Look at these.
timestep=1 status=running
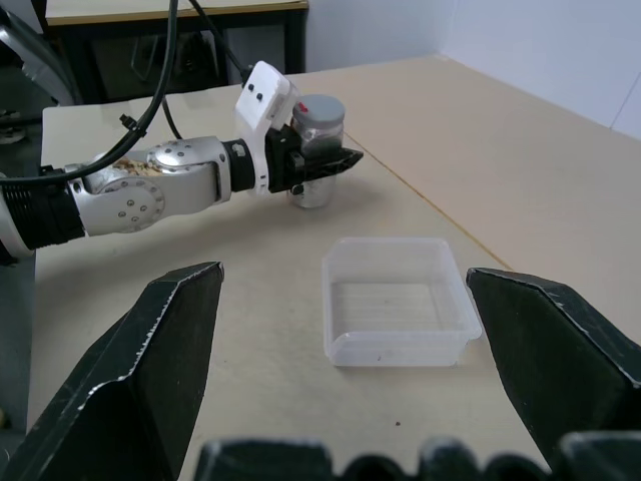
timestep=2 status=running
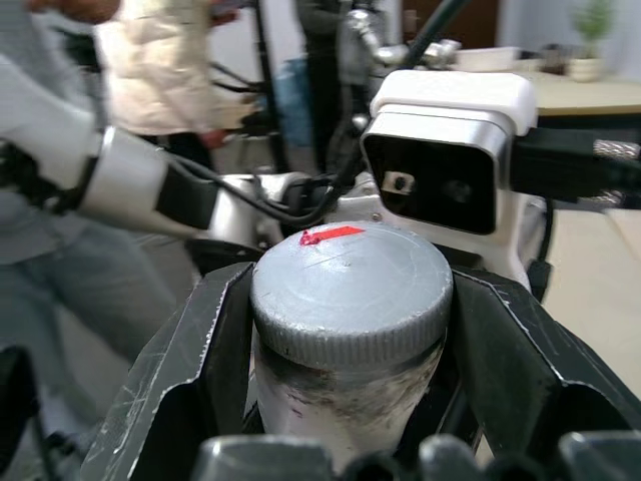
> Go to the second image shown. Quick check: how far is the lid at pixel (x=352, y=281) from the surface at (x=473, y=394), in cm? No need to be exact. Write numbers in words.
three centimetres
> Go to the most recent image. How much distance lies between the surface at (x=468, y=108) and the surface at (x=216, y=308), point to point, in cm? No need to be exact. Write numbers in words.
eight centimetres
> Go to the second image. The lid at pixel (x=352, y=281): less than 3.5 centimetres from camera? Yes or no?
no
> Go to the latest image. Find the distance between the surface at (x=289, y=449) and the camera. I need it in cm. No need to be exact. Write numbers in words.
five centimetres
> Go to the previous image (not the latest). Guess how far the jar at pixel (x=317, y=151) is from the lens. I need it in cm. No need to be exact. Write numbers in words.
thirty-six centimetres
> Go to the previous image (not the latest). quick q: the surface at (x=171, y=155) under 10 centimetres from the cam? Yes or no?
no
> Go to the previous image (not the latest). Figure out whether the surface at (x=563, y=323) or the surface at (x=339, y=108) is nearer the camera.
the surface at (x=563, y=323)
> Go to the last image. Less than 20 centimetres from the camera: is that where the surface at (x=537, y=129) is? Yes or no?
yes
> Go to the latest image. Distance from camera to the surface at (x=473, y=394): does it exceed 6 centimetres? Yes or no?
yes
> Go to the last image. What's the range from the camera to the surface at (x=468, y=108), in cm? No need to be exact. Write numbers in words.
eleven centimetres
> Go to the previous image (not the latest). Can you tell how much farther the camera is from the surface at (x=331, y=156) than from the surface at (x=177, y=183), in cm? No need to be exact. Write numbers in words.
six centimetres
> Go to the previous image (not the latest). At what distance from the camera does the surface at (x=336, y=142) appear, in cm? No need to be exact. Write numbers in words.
thirty-seven centimetres
